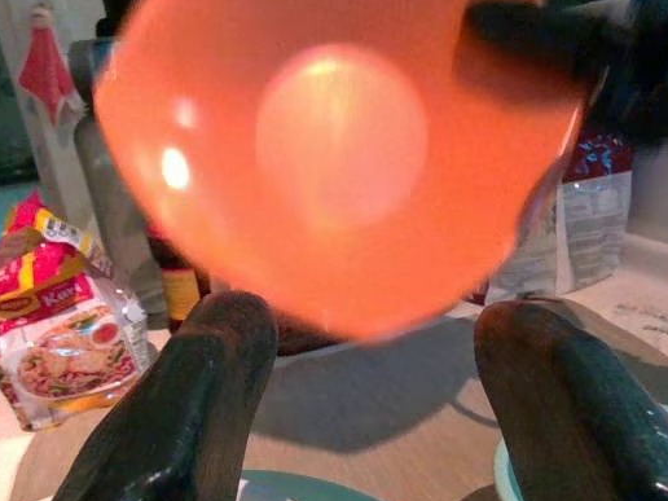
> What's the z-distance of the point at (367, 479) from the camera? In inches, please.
It's roughly 11.0 inches from the lens.
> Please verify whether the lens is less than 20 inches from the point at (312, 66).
Yes.
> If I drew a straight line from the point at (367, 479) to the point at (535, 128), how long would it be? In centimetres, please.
Somewhere around 19.7 centimetres.
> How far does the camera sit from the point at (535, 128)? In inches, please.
9.2 inches or so.
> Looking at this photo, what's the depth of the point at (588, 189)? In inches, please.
Somewhere near 17.8 inches.
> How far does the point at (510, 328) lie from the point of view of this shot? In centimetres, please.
Close to 9.1 centimetres.
